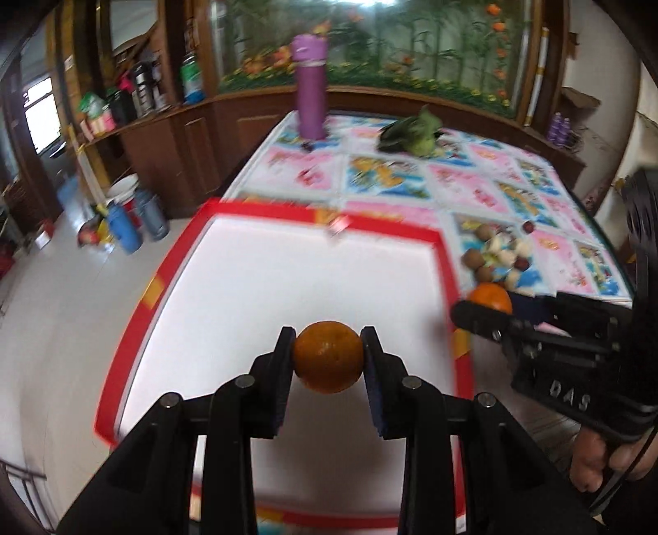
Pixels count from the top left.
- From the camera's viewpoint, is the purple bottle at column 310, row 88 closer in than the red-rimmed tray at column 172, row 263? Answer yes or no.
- No.
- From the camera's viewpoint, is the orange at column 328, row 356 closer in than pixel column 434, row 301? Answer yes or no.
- Yes.
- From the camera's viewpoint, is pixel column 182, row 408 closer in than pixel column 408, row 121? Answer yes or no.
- Yes.
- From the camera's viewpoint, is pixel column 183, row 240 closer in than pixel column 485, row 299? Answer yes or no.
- No.
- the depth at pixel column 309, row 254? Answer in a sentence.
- The camera's distance to pixel column 309, row 254 comes out to 24.9 cm.
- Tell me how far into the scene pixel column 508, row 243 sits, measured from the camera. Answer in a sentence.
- Pixel column 508, row 243 appears at a camera distance of 28.0 cm.
